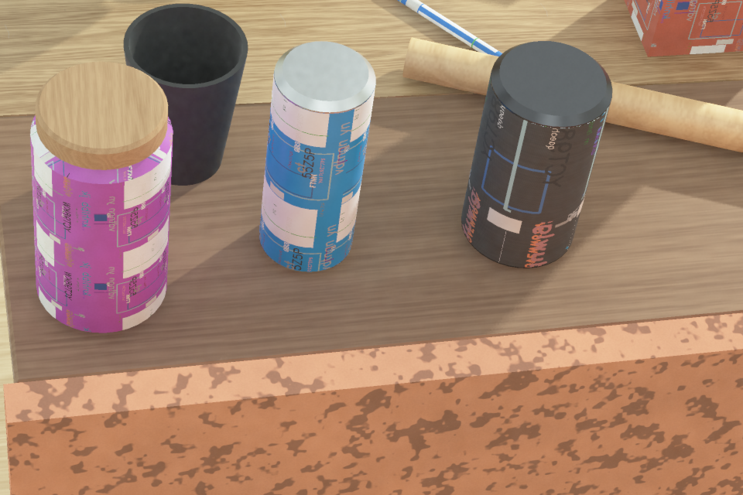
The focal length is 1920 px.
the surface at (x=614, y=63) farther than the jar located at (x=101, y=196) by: 10.7 in.
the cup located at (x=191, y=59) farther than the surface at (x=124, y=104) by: 6.2 in.
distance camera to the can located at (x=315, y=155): 39.5 in.
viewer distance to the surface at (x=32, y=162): 38.0 in.
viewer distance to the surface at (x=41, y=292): 40.6 in.
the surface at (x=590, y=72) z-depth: 40.7 in.
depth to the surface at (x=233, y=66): 42.9 in.
